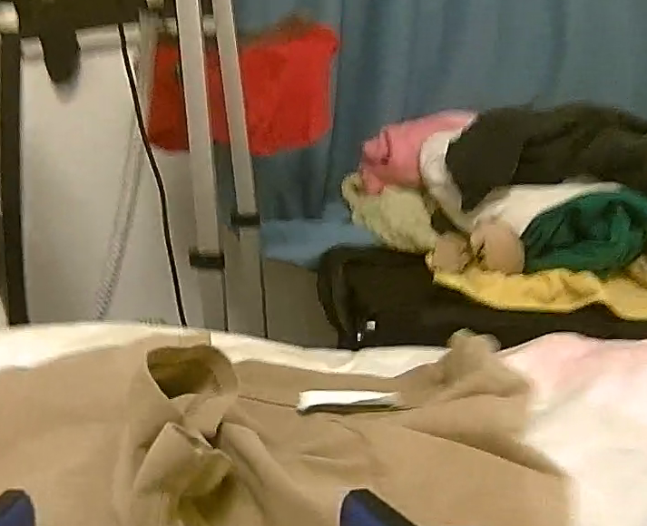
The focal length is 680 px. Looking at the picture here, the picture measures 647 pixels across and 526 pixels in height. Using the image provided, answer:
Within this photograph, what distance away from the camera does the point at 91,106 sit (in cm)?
146.8

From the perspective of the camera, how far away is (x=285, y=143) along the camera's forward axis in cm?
108.4

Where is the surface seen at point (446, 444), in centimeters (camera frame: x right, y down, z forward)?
(6.1, 8.5, 31.0)

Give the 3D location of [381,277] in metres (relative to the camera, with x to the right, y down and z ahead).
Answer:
(0.092, 0.022, 1.064)

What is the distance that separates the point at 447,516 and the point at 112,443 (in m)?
0.16

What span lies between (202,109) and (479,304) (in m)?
0.48

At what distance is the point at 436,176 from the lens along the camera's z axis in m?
1.12

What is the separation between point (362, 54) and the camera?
138.6 cm

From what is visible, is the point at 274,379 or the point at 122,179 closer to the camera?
the point at 274,379

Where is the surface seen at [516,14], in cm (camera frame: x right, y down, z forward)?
(43.3, -53.5, 134.4)

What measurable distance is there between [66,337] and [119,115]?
3.716ft

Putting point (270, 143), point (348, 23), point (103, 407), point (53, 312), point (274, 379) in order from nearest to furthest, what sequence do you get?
1. point (103, 407)
2. point (274, 379)
3. point (270, 143)
4. point (348, 23)
5. point (53, 312)

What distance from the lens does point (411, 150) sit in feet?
3.89

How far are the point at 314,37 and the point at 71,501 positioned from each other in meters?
0.88

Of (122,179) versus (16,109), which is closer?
(16,109)

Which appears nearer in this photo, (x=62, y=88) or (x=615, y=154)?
(x=615, y=154)

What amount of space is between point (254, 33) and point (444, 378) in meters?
0.84

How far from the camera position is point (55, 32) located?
1.41 metres

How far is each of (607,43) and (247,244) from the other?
92.3 cm

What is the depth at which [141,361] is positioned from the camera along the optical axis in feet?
1.12

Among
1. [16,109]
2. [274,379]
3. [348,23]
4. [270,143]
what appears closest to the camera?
[274,379]

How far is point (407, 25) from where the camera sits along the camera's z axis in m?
1.35

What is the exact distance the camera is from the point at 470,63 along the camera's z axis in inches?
54.46
